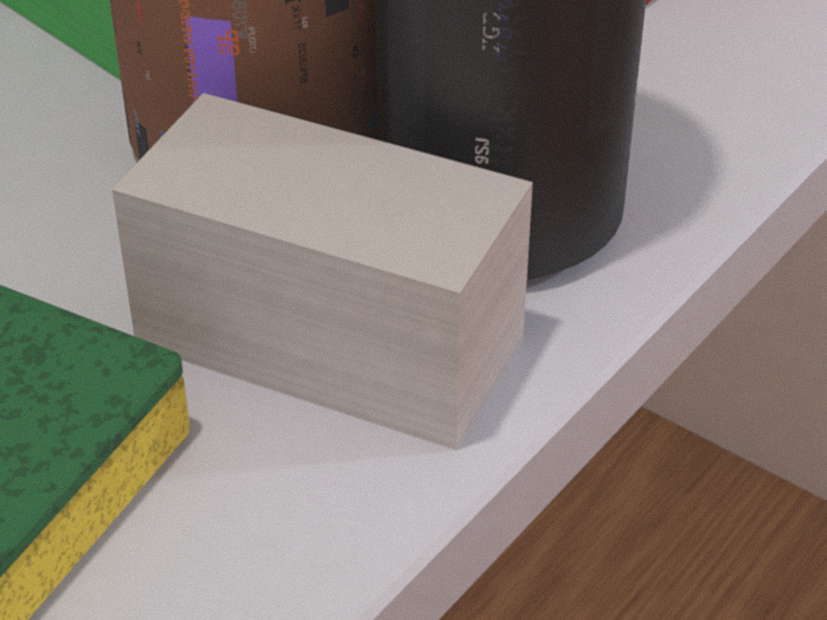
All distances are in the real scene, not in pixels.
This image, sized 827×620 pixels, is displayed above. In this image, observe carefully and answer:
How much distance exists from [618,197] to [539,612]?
992 millimetres

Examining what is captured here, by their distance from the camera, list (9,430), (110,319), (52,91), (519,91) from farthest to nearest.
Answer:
1. (52,91)
2. (110,319)
3. (519,91)
4. (9,430)

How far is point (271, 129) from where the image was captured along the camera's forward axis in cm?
42.5

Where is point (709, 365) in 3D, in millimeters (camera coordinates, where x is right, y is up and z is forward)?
(261, -49, 1498)

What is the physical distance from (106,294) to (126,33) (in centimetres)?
7.1

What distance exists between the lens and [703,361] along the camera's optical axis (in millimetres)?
1500

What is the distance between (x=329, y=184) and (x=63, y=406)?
82 millimetres

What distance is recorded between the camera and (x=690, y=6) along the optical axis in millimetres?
563

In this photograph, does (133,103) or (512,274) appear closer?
(512,274)

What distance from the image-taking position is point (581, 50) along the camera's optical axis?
1.337 ft

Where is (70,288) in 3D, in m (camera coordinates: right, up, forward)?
(-0.093, 0.006, 0.458)

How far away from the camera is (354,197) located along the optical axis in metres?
0.404

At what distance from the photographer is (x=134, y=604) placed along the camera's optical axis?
37.9 centimetres

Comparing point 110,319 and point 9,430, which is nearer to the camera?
point 9,430

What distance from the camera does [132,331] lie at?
17.52 inches

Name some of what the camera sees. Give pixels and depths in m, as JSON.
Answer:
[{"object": "block", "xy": [327, 265], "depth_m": 0.392}]

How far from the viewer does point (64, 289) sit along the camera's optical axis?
0.457 meters

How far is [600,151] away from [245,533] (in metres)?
0.133
